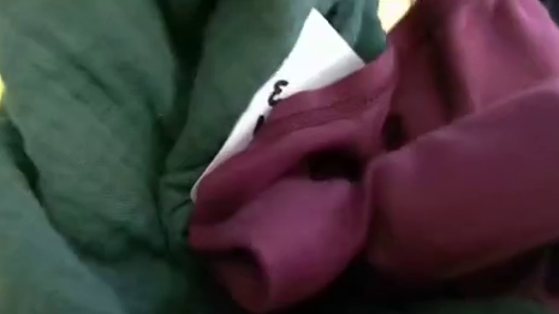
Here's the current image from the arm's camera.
<question>Was the camera aimed too far right to have the cloth at pixel <135, 72> centred?
a. yes b. no</question>
<answer>a</answer>
<question>Suppose a robot must pull the maroon garment at pixel <439, 165>, not push it, so it lines up with the image centre. Which side of the maroon garment at pixel <439, 165> should the gripper hold, right or left?
a. right b. left</question>
<answer>b</answer>
<question>If a hook dragged the maroon garment at pixel <439, 165> horizontally until it lined up with the picture's centre, would it move right or left?
a. right b. left</question>
<answer>b</answer>
